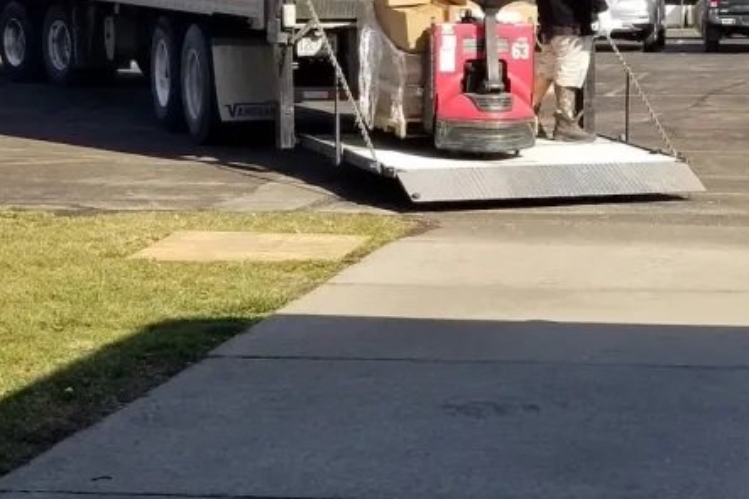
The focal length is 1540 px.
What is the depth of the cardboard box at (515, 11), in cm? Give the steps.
Edges: (498, 11), (537, 16)
Actual size ≈ 28.9 cm
Size in pixels = √((537 − 498)² + (16 − 11)²) = 39 px
Depth = focal length × actual size / size in pixels = 1540 × 28.9 / 39 = 1141.2 cm
